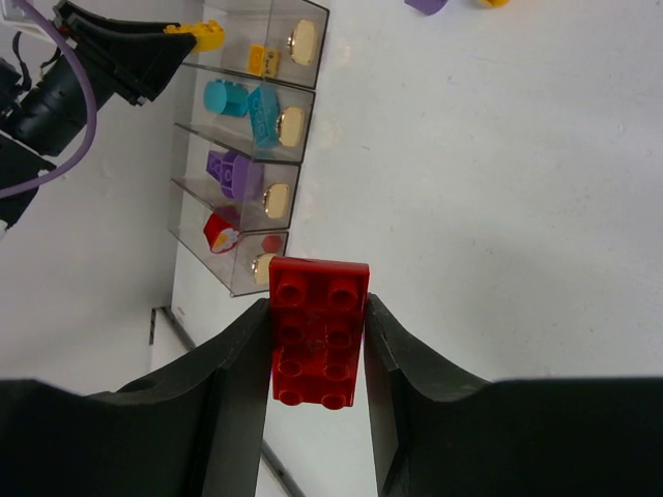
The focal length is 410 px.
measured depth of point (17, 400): 3.3 centimetres
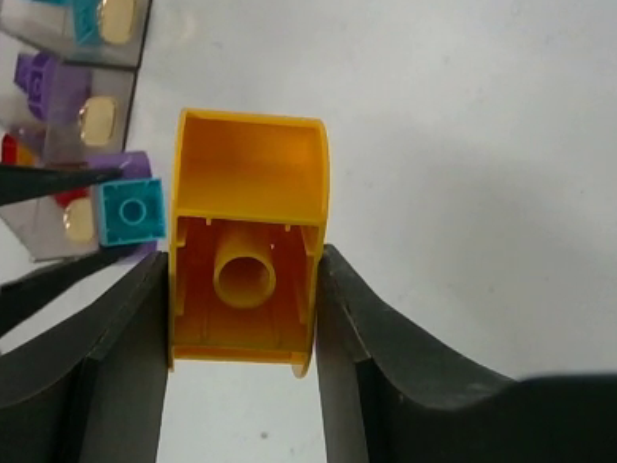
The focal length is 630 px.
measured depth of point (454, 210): 29.7 centimetres
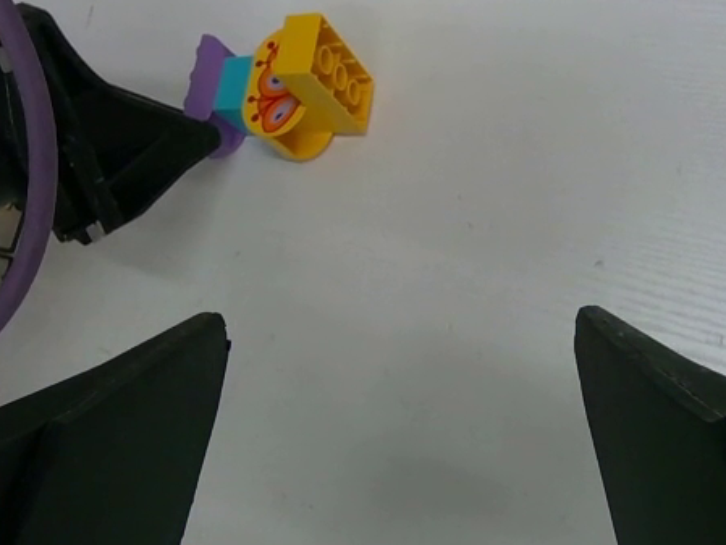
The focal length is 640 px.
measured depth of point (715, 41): 28.3 centimetres
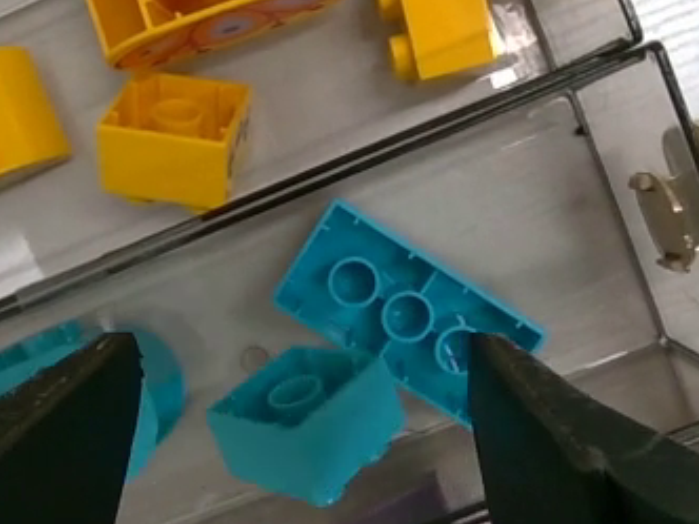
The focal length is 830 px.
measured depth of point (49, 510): 10.2 centimetres
